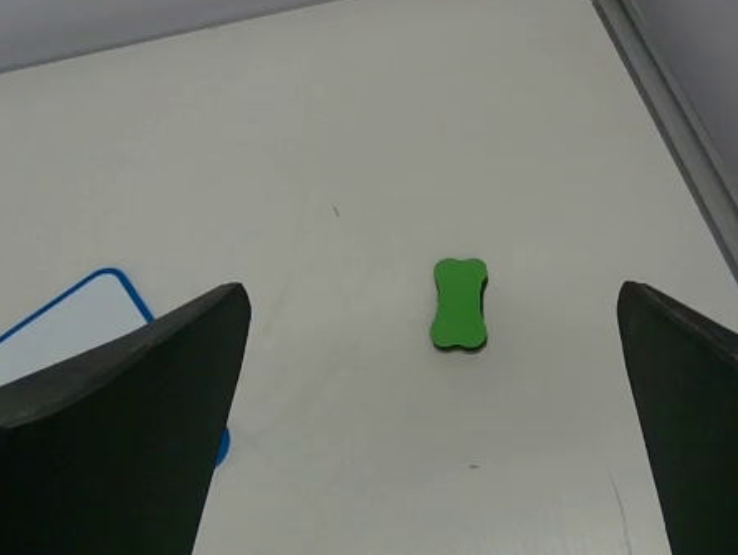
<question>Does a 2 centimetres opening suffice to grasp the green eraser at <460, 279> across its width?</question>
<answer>No</answer>
